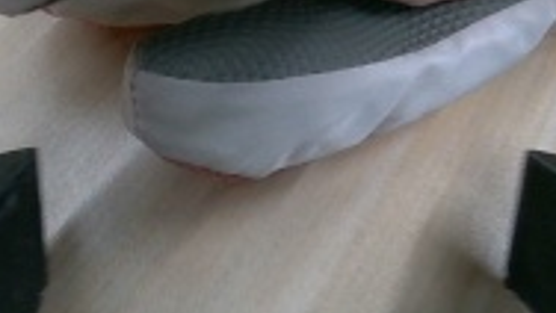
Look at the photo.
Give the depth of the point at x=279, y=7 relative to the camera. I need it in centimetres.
9.6 cm

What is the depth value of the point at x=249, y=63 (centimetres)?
8.8 cm

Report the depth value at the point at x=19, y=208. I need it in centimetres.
7.8 cm

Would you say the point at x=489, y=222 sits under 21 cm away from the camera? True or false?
True

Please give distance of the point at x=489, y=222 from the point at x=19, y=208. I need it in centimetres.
7.8 cm

